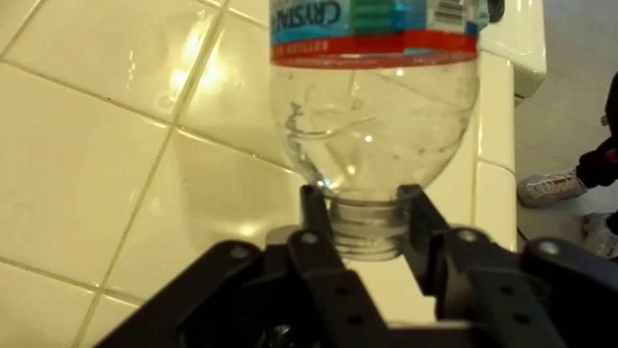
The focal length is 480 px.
Depth estimate for pixel (x=378, y=201), please. Report lengths in millimeters. Number only.
151
Estimate how far from the lens pixel (x=457, y=58) is. Report lengths in millimeters. Number only.
138
Can you tell how much farther the camera is from pixel (x=142, y=109) than from pixel (x=367, y=139)? Report lengths in millimeters. Number only.
160
depth from camera for pixel (x=326, y=160)
Report lengths in millimeters. Number only.
148
What depth would a depth sensor at the camera report for pixel (x=149, y=217)? Report lengths in millimeters. Number only.
275
